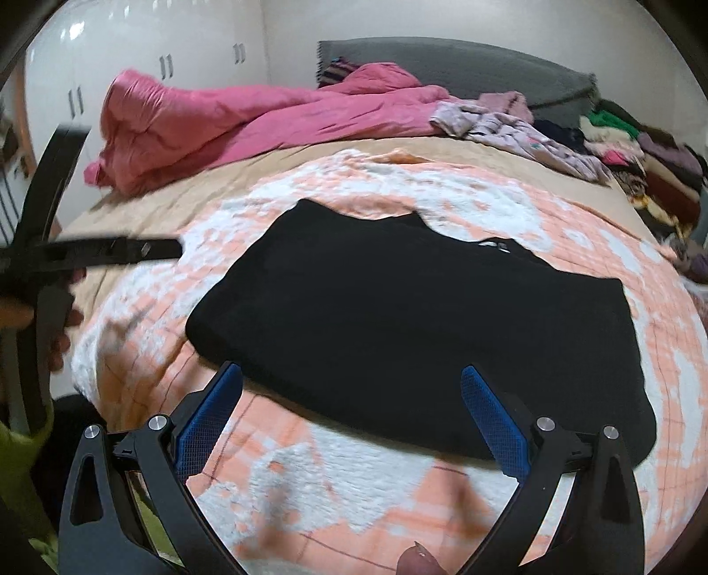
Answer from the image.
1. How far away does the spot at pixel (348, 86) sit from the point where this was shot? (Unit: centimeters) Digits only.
134.3
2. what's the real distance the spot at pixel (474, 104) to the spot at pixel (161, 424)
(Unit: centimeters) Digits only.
181.3
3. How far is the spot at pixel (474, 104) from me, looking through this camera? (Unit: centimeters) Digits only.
121.7
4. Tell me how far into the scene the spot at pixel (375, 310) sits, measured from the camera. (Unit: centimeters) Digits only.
21.7
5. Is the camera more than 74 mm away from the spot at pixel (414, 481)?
Yes.
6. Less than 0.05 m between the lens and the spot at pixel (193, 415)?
No.
